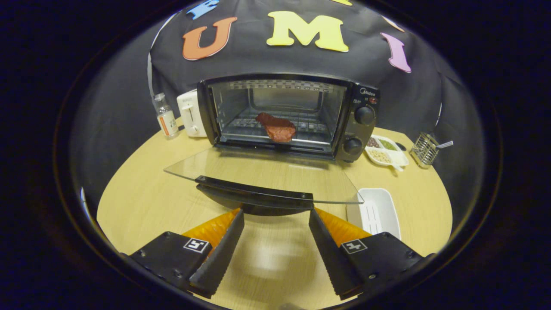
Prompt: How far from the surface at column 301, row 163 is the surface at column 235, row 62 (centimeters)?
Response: 57.6 cm

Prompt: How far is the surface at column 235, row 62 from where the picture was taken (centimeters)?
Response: 44.6 cm

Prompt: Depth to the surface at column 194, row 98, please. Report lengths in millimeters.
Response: 285 mm

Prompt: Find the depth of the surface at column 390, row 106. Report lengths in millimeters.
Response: 476 mm

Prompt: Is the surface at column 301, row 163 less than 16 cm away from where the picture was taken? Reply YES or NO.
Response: NO

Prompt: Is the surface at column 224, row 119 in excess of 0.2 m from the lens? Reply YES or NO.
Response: YES

